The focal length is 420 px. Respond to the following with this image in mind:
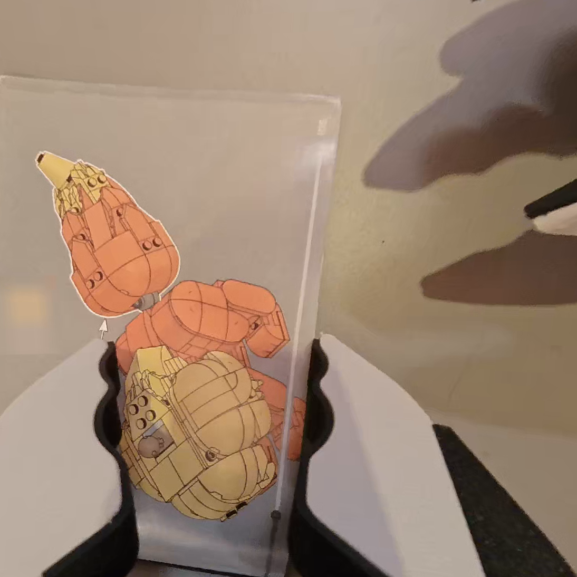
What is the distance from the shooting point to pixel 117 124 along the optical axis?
6.43 inches

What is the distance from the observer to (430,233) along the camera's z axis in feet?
0.55

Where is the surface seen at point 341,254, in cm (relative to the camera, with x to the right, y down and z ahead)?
(1.7, -1.0, 16.6)

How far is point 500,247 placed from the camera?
6.67 inches

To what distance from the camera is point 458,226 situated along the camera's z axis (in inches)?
6.66

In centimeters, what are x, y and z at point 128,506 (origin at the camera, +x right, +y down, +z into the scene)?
(-2.8, 3.8, 6.4)

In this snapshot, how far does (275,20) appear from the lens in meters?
0.17

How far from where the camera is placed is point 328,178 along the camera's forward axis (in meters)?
0.17

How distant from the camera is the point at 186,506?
0.14 metres

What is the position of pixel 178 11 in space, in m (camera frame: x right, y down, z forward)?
(-0.042, -0.095, 0.169)

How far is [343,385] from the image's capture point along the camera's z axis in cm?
10.3

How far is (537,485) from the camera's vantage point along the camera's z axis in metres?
0.16
